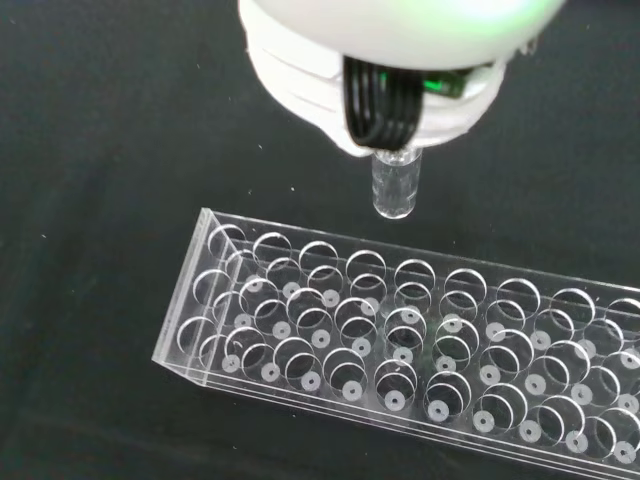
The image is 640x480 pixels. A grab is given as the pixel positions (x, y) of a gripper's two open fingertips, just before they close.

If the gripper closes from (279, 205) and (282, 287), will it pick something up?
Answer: Yes

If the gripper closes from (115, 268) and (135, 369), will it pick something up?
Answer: No

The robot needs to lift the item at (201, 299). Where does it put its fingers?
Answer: [[330, 218], [353, 294]]

